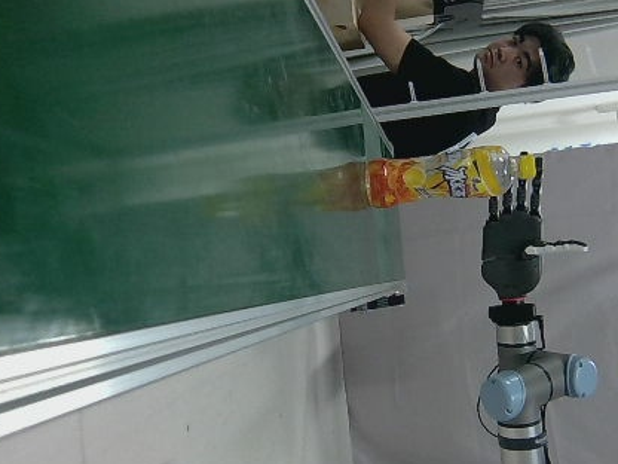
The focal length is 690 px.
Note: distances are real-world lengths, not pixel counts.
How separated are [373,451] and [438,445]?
16.3cm

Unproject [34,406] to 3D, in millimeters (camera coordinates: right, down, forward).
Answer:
(-67, 43, 171)

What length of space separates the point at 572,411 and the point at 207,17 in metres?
1.496

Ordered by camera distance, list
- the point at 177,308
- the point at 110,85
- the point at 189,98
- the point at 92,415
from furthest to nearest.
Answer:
the point at 92,415
the point at 189,98
the point at 177,308
the point at 110,85

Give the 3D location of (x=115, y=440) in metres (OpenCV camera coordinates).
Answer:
(-0.168, 0.181, 0.602)

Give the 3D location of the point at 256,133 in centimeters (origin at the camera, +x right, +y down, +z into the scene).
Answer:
(-2.9, -5.6, 39.3)

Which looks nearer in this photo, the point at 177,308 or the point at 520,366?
the point at 177,308

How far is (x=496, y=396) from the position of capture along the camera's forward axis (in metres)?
1.121

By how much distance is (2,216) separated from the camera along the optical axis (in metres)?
0.166

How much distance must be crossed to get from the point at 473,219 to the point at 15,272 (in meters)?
1.539

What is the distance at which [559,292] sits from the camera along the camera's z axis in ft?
5.202

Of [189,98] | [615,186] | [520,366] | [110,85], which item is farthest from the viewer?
[615,186]

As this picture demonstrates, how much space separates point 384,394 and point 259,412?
2.386ft

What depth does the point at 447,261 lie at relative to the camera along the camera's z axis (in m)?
1.643

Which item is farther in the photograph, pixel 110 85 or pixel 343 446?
pixel 343 446

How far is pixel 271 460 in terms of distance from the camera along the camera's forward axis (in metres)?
1.031

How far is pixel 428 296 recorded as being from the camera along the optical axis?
164.9cm

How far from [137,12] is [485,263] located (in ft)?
3.699

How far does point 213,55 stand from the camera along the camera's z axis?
332mm

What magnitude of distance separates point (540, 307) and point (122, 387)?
151.4 centimetres

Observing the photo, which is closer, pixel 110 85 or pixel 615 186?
pixel 110 85

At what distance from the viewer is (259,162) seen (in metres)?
0.394

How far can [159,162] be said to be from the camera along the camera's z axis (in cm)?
25.6
